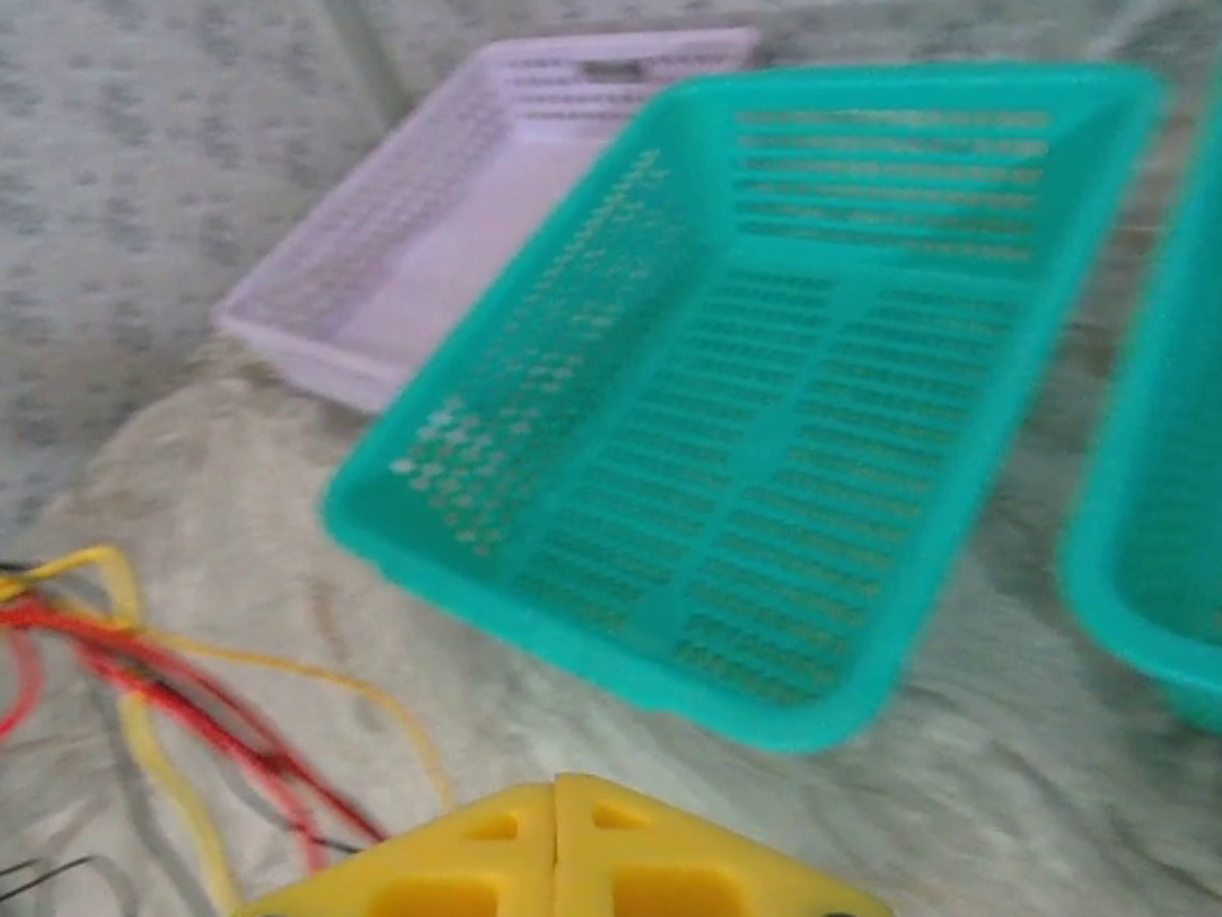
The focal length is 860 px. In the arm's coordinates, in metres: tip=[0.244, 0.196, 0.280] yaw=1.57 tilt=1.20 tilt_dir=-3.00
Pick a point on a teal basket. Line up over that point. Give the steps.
Teal basket: at (689, 463)
Spot straight below the gripper: below the image
Error right in the image ≈ -0.009 m
Error up in the image ≈ 0.283 m
Image right, in the arm's axes = (cos(yaw), sin(yaw)) = (cos(1.57), sin(1.57)) = (0.001, 1.000)
Image up, in the arm's axes = (-sin(yaw), cos(yaw)) = (-1.000, 0.001)
Move = error right · image right + error up · image up = -0.009 · (0.001, 1.000) + 0.283 · (-1.000, 0.001) = (-0.283, -0.009) m
Target = tip + move = (0.244, 0.196) + (-0.283, -0.009) = (-0.039, 0.187) m
Length of the move = √((-0.283)² + (-0.009)²) = 0.283 m
Lined up before the move (within 0.02 m)? 0.283 ≥ 0.02, so no
